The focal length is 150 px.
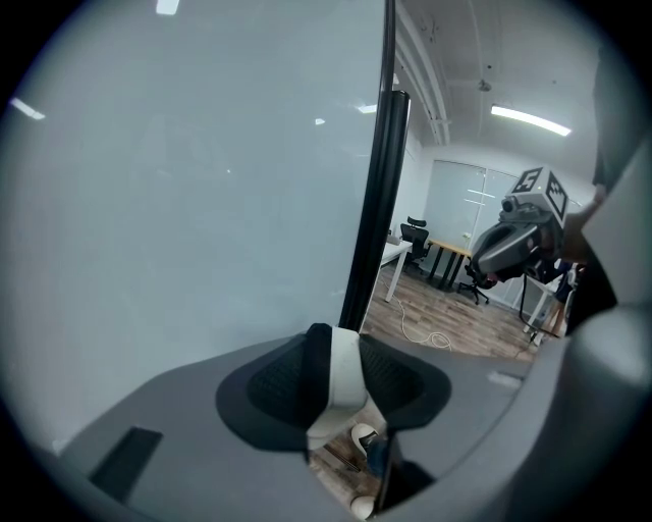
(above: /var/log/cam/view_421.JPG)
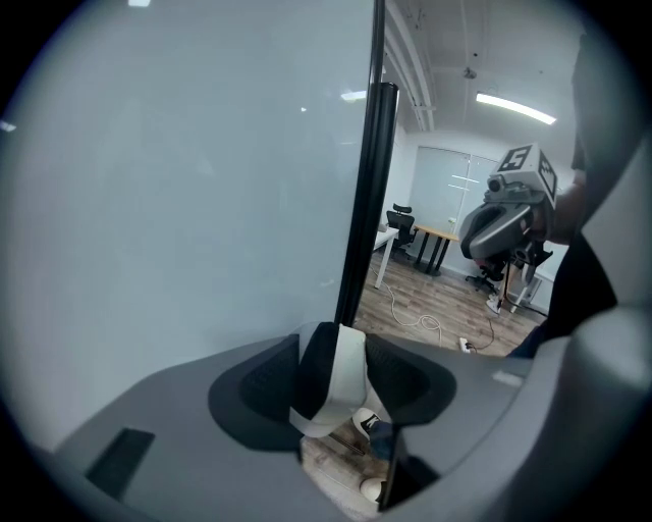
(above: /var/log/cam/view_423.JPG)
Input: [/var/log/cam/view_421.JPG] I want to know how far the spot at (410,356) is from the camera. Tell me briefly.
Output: Around 0.06 m.
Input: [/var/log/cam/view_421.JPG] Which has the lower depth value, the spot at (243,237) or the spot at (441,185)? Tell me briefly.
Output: The spot at (243,237) is nearer.
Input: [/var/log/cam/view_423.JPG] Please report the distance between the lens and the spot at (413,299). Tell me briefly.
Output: 1.70 m, roughly.
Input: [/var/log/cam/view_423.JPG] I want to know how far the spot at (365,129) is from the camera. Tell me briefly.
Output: It's about 0.10 m away.
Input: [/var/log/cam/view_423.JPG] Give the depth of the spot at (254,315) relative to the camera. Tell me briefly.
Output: Estimated at 0.08 m.
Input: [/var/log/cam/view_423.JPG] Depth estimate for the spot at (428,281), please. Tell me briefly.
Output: Somewhere near 2.13 m.
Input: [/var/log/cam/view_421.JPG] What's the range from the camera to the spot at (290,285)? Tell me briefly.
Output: Somewhere near 0.09 m.
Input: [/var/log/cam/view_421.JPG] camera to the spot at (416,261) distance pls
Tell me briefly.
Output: It's roughly 2.75 m from the lens.
